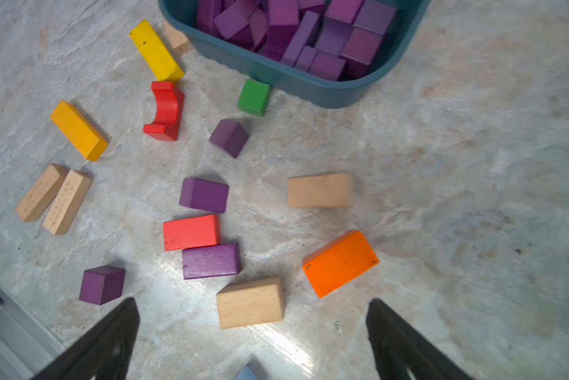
Sweeping across the image from its left edge, which of the green wooden cube at (255, 94) or the orange block at (347, 256) would the gripper draw level with first?
[A] the green wooden cube
[B] the orange block
A
From the camera's view, to catch the orange block at (347, 256) before it topples sideways into the small purple cube at (103, 280), put the support on its left or right side?
[A] left
[B] right
A
If you traced a finger across the picture starting from its left side, would it hit the green wooden cube at (255, 94) after the small purple cube at (103, 280)?
[A] yes
[B] no
A
With scissors working down from the picture's top, which of the orange block at (347, 256) or the green wooden cube at (255, 94) do they reach first?
[A] the orange block
[B] the green wooden cube
B
